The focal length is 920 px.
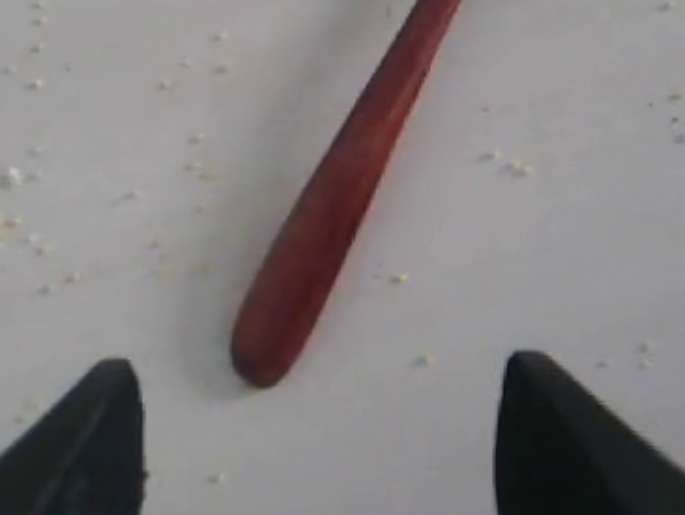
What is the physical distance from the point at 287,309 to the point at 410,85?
0.176 feet

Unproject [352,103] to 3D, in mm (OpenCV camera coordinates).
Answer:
(2, -34, 200)

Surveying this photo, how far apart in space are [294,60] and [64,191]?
0.059 metres

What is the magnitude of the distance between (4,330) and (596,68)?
0.455 ft

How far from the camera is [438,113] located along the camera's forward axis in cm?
19.9

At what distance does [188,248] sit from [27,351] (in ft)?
0.132

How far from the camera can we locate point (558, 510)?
99mm

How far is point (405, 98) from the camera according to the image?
0.192 meters

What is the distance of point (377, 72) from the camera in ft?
0.642

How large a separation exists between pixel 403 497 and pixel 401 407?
0.68 inches

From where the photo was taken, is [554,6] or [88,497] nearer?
[88,497]

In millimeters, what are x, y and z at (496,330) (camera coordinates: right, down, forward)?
(32, 15, 192)

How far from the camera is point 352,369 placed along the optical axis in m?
0.193

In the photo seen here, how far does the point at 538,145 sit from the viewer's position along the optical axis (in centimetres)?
19.6

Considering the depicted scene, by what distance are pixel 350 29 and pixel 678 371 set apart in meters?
0.099

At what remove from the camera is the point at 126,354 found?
0.646ft

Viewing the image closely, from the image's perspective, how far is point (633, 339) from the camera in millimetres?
190

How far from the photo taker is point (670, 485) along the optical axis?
8.9cm

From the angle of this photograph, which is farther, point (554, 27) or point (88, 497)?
point (554, 27)

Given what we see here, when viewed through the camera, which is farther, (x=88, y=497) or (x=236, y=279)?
(x=236, y=279)

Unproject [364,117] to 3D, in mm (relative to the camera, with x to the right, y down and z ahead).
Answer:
(5, -30, 194)
